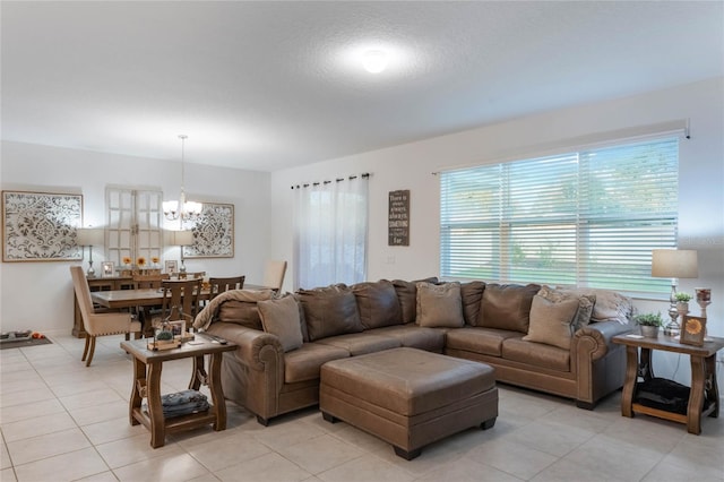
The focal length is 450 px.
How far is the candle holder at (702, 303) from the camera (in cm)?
332.6
